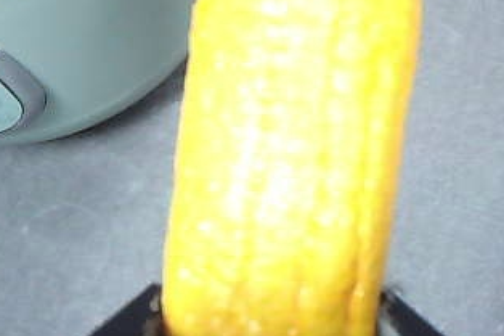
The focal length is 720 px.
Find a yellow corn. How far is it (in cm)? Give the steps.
Location: (305, 12)
Edges: (179, 141), (397, 164)
Span in pixels = sqrt((397 - 179)^2 + (164 - 141)^2) = 219 px
Actual span ≈ 3.3 cm
Distance from the camera = focal length * actual span / span in pixels = 720 * 3.3 / 219 = 10.8 cm
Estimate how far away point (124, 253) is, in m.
0.389
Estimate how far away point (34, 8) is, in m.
0.311
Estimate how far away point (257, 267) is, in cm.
10.4
